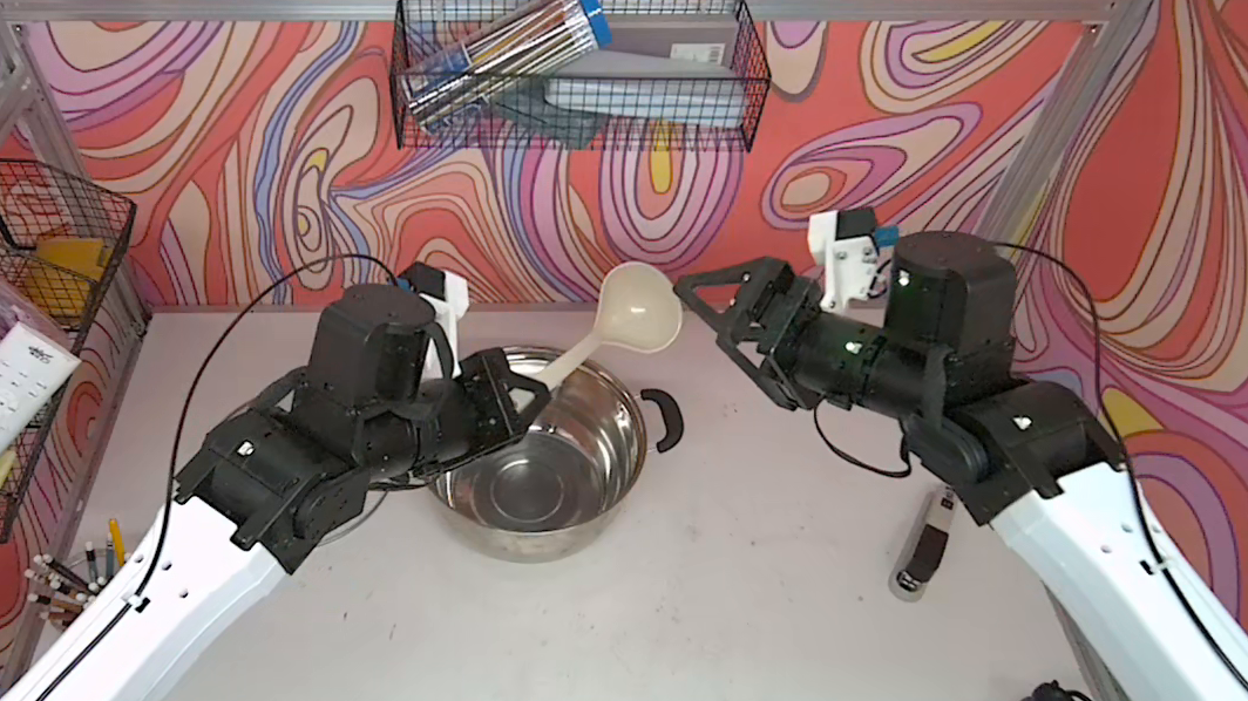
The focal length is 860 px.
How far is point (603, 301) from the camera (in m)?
0.823
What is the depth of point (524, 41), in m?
0.806
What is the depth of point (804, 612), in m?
0.930
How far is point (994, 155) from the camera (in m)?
1.091
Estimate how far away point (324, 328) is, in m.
0.489
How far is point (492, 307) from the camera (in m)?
1.267
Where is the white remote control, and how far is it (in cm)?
(12, 383), 69.3 cm
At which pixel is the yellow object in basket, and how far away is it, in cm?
(61, 271), 79.2 cm
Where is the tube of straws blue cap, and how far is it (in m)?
(569, 25), 0.789 m
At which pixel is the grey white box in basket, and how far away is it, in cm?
(679, 67), 90.0 cm
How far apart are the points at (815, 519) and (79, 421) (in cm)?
93.1
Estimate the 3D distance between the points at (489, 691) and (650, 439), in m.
0.316
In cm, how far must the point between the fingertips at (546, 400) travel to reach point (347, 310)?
23.2
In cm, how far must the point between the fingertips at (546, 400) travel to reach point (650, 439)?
29.5
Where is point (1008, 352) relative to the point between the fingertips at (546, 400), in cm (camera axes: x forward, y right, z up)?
-15.8, 27.4, 3.1
